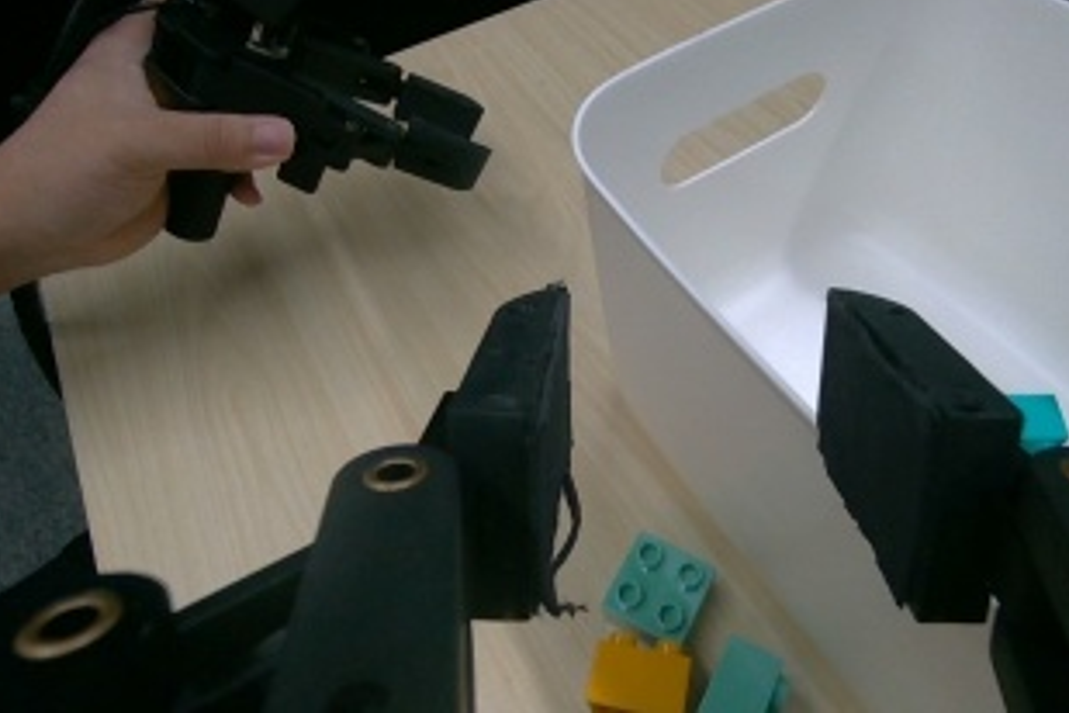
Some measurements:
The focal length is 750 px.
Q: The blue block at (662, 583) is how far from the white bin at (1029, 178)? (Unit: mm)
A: 212 mm
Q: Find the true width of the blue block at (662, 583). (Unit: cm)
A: 3.0 cm
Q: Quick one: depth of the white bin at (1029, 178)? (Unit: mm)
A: 298 mm
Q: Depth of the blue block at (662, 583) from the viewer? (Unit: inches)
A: 10.5 in
